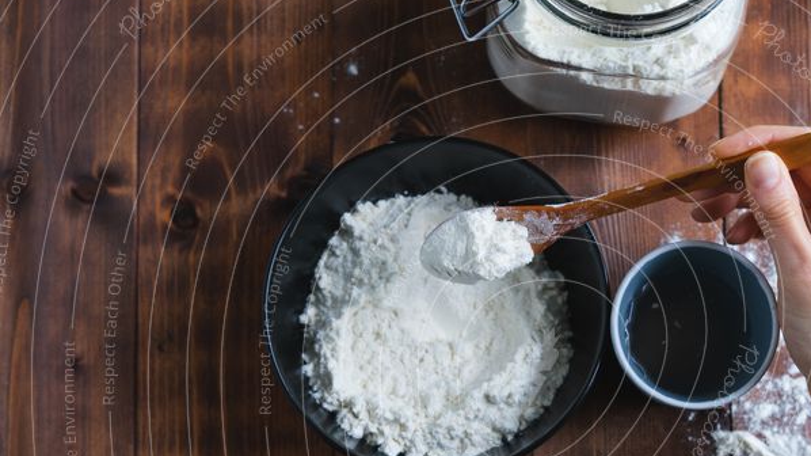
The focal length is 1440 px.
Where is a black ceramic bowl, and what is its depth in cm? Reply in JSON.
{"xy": [425, 178], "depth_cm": 68.7}
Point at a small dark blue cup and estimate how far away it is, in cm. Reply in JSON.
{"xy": [695, 325], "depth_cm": 69.9}
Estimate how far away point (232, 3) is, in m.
0.713
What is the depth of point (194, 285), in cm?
70.8
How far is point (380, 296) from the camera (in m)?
0.678
